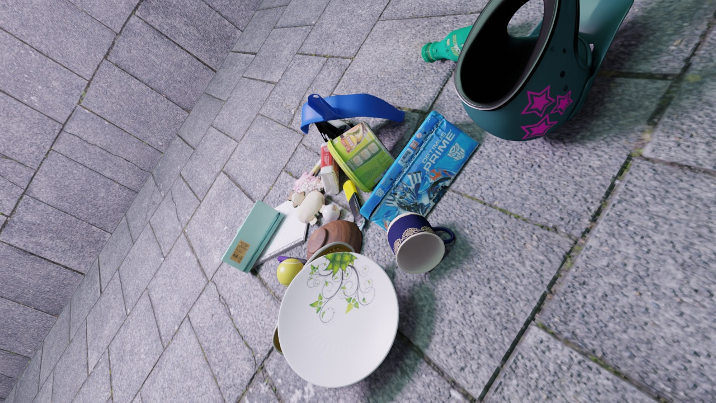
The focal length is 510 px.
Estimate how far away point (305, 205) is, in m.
1.239
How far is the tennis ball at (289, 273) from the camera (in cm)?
116.5
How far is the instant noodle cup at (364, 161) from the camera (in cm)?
111.4
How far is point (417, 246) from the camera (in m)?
0.861
